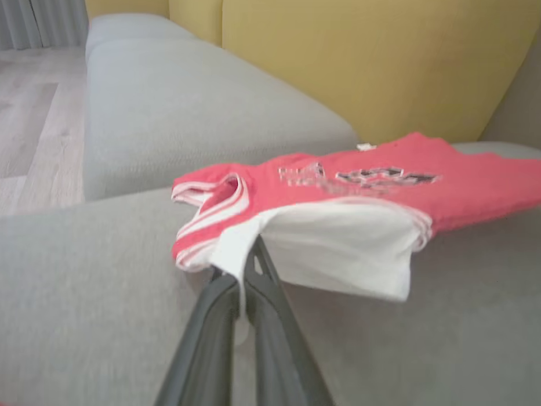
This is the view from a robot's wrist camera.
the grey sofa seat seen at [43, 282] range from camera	20.5 cm.
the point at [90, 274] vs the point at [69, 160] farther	The point at [69, 160].
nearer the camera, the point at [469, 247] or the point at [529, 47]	The point at [469, 247].
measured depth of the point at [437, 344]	20.5 cm.
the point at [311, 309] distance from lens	21.2 cm.
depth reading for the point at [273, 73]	101.3 cm.
